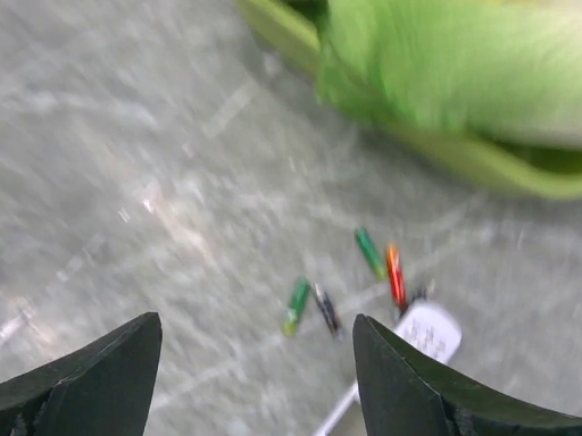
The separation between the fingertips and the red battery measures 23.8 cm.
